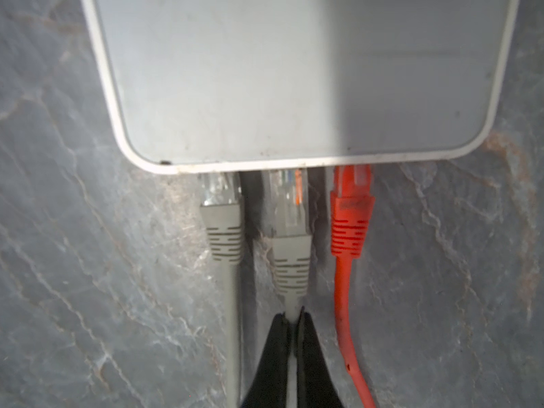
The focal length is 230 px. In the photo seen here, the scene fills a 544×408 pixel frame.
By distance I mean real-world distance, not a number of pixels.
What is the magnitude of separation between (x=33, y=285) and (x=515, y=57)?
7.93 inches

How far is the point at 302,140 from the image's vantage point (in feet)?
0.205

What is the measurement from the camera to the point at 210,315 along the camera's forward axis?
0.108 meters

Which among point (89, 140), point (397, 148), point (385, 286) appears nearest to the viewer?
point (397, 148)

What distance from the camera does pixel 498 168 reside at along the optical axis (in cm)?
8.6

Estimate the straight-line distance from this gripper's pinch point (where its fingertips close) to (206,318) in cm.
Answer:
3.8

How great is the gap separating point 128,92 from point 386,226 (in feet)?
0.320

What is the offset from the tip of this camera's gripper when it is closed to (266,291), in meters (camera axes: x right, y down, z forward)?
(-0.009, -0.011, 0.008)

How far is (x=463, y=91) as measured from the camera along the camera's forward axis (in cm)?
5.7

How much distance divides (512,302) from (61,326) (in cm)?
21.2

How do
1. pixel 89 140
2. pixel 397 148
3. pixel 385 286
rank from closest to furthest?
pixel 397 148, pixel 89 140, pixel 385 286

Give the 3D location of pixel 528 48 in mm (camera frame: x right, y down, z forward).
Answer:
(90, -51, 72)

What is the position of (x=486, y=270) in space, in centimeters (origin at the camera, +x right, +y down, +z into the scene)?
(10.2, 2.9, 10.1)

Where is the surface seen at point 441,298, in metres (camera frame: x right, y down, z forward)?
(0.083, 0.043, 0.106)

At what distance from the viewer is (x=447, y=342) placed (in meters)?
0.115

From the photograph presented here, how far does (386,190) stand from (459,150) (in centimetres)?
3.0

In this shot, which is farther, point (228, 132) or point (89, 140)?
point (89, 140)

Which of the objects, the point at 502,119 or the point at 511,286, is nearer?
the point at 502,119

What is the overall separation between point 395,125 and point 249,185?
0.173 feet

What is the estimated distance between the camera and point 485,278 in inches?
4.05

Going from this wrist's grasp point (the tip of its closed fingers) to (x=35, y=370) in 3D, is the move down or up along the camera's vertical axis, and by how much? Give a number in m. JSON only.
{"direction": "down", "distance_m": 0.024}

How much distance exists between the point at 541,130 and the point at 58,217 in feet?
0.618

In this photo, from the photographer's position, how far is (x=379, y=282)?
0.338ft

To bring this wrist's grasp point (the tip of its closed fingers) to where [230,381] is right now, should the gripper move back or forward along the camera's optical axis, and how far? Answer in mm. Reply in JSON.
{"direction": "forward", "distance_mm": 20}

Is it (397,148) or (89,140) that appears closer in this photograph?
(397,148)

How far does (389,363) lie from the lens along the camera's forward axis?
11.9 centimetres

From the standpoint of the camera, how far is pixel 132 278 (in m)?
0.102
